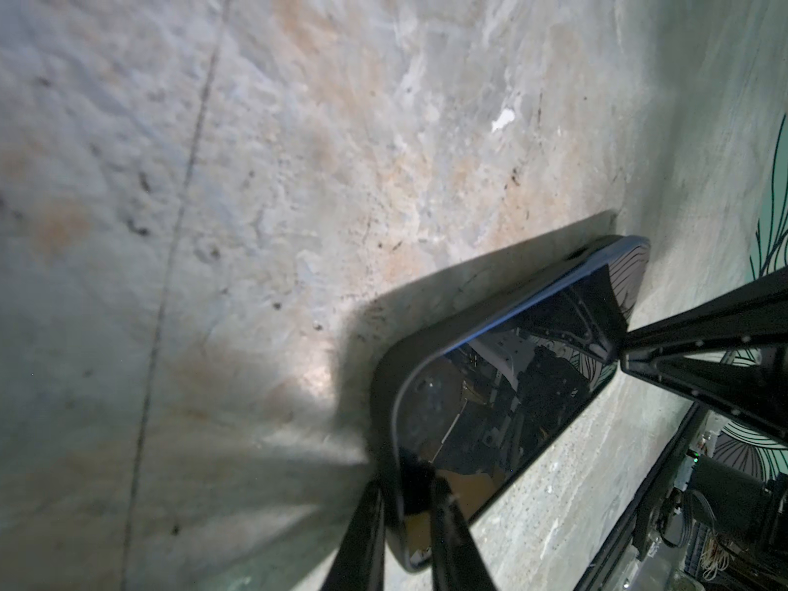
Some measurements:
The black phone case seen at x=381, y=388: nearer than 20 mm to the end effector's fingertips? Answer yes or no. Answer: no
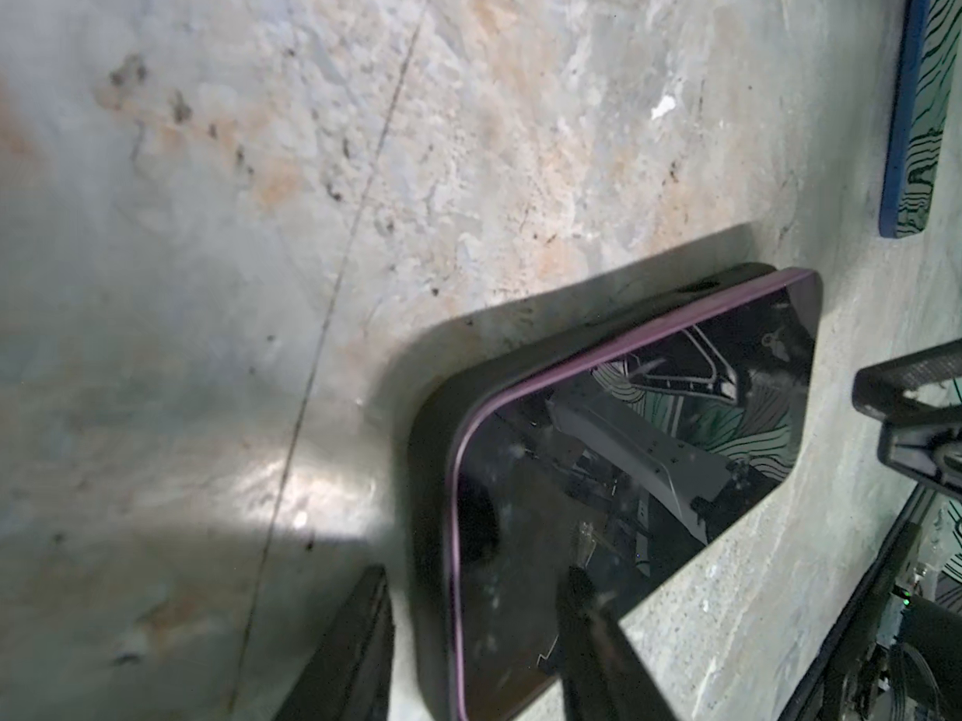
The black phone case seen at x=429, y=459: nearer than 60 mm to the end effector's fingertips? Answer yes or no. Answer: yes
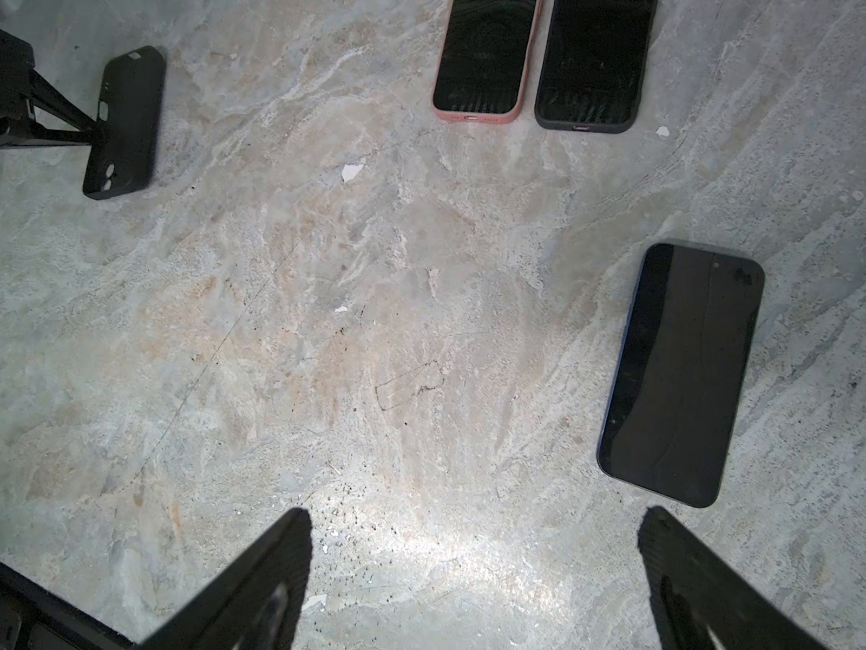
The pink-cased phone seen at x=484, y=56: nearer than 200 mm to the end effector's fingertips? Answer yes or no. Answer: no
